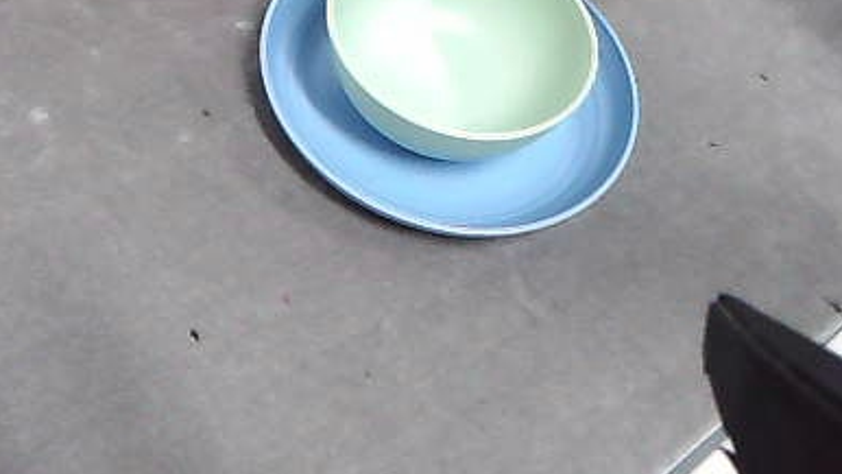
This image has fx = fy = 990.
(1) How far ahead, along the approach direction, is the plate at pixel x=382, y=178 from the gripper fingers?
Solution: roughly 33.0 centimeters
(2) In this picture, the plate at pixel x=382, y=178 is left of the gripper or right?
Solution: right
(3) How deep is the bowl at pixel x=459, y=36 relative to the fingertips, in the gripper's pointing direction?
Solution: roughly 42.0 centimeters
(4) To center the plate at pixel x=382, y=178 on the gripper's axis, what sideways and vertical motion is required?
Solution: 1.8 centimeters to the right, 13.7 centimeters down
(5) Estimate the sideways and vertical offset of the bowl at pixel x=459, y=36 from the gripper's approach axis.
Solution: 6.3 centimeters to the right, 9.3 centimeters down
